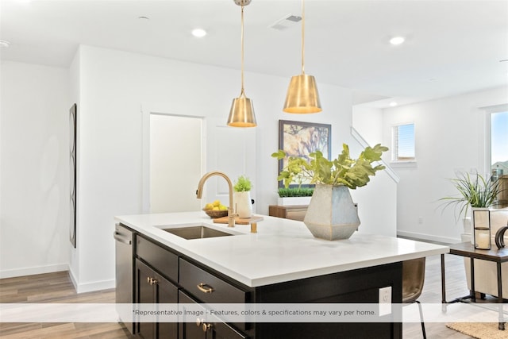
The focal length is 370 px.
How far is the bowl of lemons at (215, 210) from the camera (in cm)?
279.3
